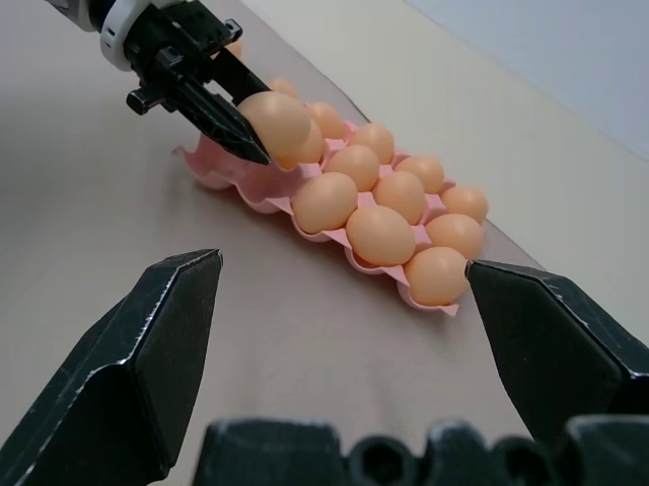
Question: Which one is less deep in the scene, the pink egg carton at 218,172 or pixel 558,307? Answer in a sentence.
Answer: Of the pink egg carton at 218,172 and pixel 558,307, the shallower in depth is pixel 558,307.

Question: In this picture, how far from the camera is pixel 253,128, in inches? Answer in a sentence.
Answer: The range from the camera to pixel 253,128 is 10.1 in.

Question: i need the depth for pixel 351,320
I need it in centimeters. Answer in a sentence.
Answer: In this image, the depth of pixel 351,320 is roughly 26.6 cm.

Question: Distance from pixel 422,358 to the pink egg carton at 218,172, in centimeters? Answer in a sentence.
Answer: The pink egg carton at 218,172 and pixel 422,358 are 19.0 cm apart.

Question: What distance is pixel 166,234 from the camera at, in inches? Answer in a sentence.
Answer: Pixel 166,234 lies at roughly 10.7 in from the camera.

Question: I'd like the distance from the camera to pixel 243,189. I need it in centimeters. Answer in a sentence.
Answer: Measured from the camera, pixel 243,189 is 28.5 cm away.

